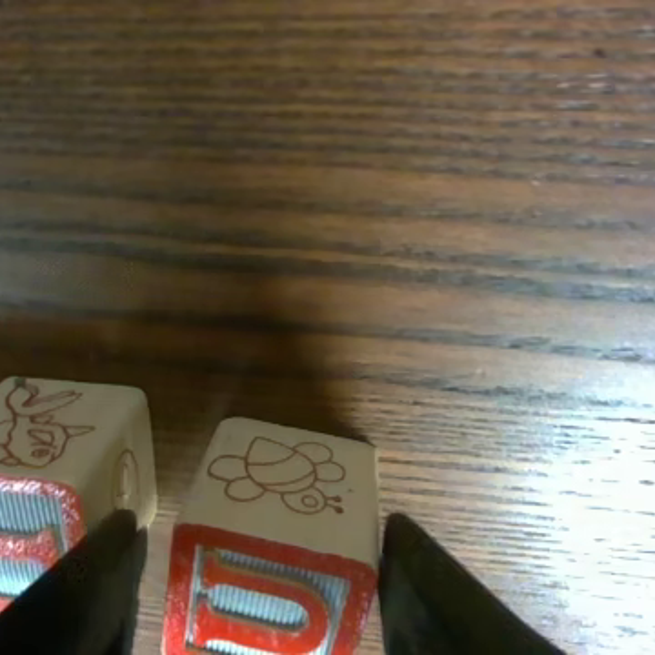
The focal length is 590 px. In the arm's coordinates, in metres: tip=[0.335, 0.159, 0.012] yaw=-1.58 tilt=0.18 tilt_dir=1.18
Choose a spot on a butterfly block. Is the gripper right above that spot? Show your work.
Butterfly block: pixel (275, 535)
Where the gripper would land: (255, 542)
Offset right in the picture ≈ 0.004 m
Offset up in the picture ≈ 0.008 m
Picture right, in the arm's axes = (cos(yaw), sin(yaw)) = (cos(-1.58), sin(-1.58)) = (-0.009, -1.000)
Picture up, in the arm's axes = (-sin(yaw), cos(yaw)) = (1.000, -0.009)
Move = offset right × picture right + offset up × picture up = 0.004 × (-0.009, -1.000) + 0.008 × (1.000, -0.009) = (0.008, -0.004) m
Target = tip + move = (0.335, 0.159) + (0.008, -0.004) = (0.343, 0.155) m
Length of the move = √(0.008² + (-0.004)²) = 0.009 m
Lined up (within 0.02 m)? 0.009 < 0.02, so yes
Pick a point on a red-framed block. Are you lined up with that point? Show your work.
Red-framed block: pixel (268, 597)
Where the gripper would land: (255, 542)
Offset right in the picture ≈ 0.004 m
Offset up in the picture ≈ -0.001 m
Picture right, in the arm's axes = (cos(yaw), sin(yaw)) = (cos(-1.58), sin(-1.58)) = (-0.009, -1.000)
Picture up, in the arm's axes = (-sin(yaw), cos(yaw)) = (1.000, -0.009)
Move = offset right × picture right + offset up × picture up = 0.004 × (-0.009, -1.000) + (-0.001) × (1.000, -0.009) = (-0.001, -0.004) m
Target = tip + move = (0.335, 0.159) + (-0.001, -0.004) = (0.334, 0.155) m
Length of the move = √((-0.001)² + (-0.004)²) = 0.004 m
Lined up (within 0.02 m)? 0.004 < 0.02, so yes
